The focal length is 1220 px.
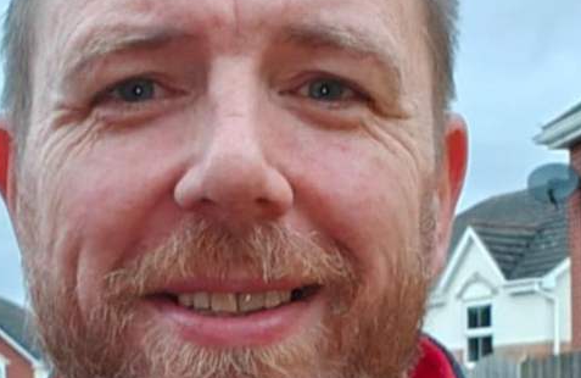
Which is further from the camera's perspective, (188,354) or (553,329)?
(553,329)

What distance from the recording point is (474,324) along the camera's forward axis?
29.5 metres

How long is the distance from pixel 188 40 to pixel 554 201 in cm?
1434

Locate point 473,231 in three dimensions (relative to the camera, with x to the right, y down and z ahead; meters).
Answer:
(4.49, 1.03, 30.01)

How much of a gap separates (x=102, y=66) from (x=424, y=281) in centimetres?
64

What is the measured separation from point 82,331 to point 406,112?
658 mm

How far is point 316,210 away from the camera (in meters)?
1.86

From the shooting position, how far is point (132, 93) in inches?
78.6

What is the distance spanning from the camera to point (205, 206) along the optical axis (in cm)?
182

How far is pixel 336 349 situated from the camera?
6.13 feet

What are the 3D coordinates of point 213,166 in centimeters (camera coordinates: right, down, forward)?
(-11, -3, 179)

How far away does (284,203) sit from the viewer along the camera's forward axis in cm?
183

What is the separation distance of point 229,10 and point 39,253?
1.70ft

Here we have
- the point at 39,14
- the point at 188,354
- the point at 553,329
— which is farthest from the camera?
the point at 553,329

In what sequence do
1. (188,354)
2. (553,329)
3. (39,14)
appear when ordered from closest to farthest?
(188,354) < (39,14) < (553,329)

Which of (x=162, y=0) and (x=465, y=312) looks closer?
(x=162, y=0)

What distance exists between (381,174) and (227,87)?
289 mm

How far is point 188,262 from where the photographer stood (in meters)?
1.82

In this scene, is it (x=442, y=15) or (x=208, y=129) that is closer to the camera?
(x=208, y=129)

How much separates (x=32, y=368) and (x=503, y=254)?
99.0ft

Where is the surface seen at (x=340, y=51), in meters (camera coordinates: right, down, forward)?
(0.08, -0.22, 1.98)

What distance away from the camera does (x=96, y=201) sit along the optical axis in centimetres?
191

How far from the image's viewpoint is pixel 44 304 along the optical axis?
6.62 ft
